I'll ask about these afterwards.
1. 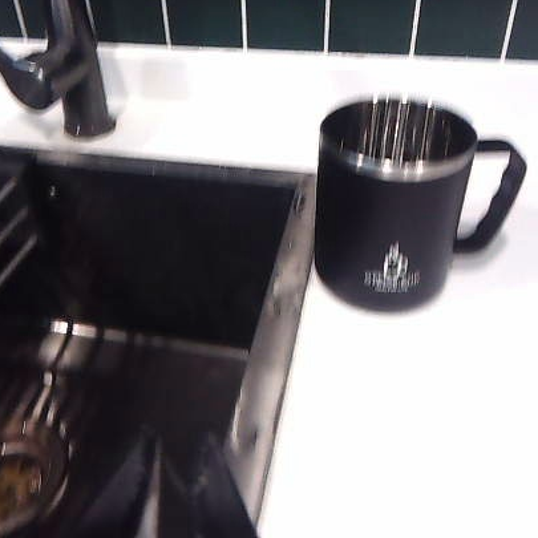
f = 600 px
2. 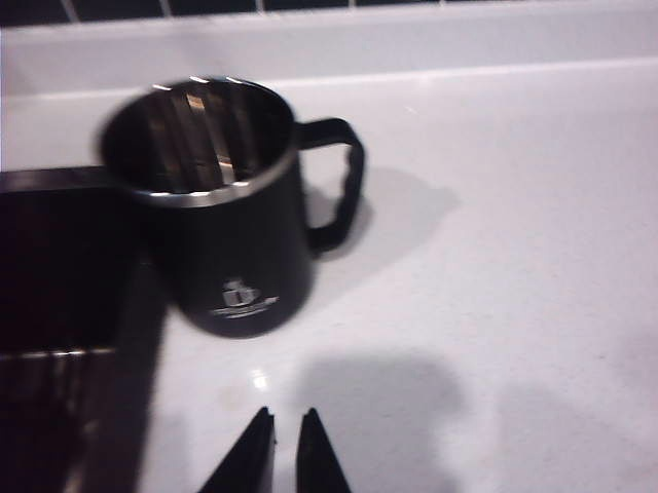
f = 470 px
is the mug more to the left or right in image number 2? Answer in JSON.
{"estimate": "left"}
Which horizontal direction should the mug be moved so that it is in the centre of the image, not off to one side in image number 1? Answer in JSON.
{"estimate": "left"}
